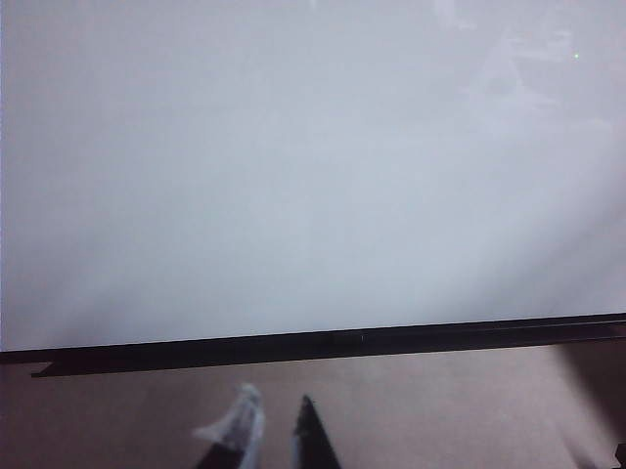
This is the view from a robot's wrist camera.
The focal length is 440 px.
- When you look at this photo, can you tell me which of the two, the spot at pixel (538, 410) or the whiteboard @ (293, 176), is positioned farther away from the camera that took it?
- the spot at pixel (538, 410)
- How far away does the spot at pixel (529, 253) sit from the point where this was shot?
- 44.2 centimetres
- The spot at pixel (550, 325) is how far from the camera?
- 47.8 centimetres
